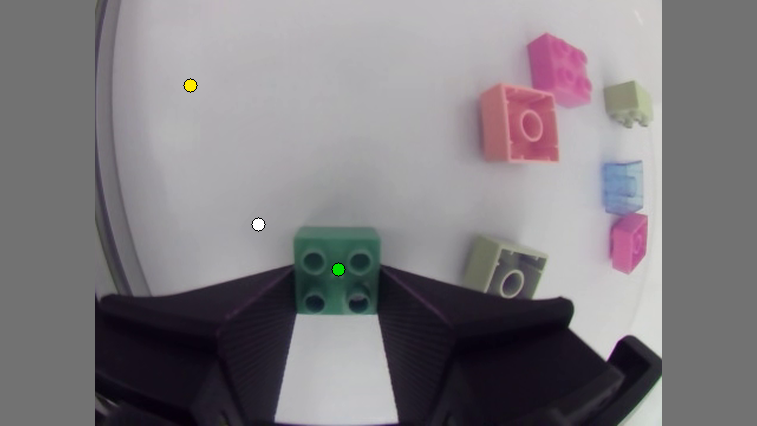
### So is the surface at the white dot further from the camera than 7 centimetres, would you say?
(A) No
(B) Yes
(B) Yes

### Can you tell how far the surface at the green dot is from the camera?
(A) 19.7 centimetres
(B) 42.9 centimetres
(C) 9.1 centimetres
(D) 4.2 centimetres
(C) 9.1 centimetres

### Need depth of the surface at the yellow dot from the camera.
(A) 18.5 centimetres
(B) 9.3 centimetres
(B) 9.3 centimetres

